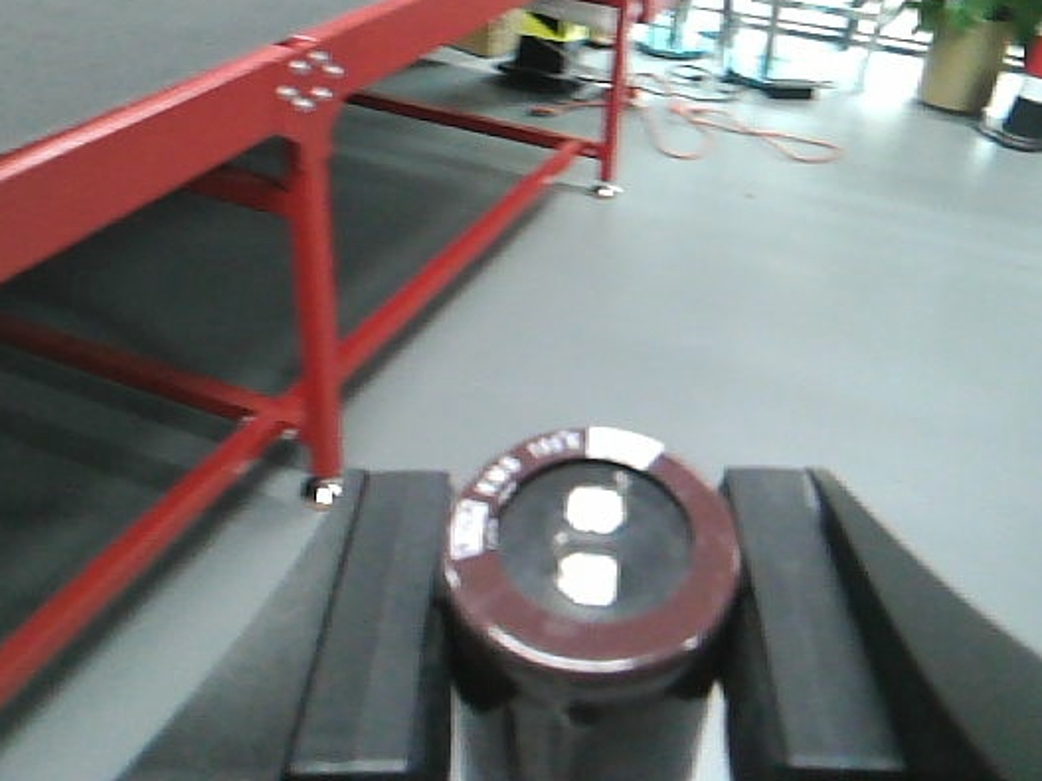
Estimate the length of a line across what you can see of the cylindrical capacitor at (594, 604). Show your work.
Actual size ≈ 2.6 cm
Edge pixels: (449, 604), (730, 604)
Apparent size = 730 - 449 = 281 px
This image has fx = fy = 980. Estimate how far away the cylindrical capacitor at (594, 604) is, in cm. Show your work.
Distance from the camera = focal length · actual size / apparent size = 980 · 2.6 / 281 = 9.1 cm
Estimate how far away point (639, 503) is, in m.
0.101
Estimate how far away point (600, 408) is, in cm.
188.6
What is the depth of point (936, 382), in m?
2.074
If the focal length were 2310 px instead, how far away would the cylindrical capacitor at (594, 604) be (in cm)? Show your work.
Distance from the camera = focal length · actual size / apparent size = 2310 · 2.6 / 281 = 21.4 cm
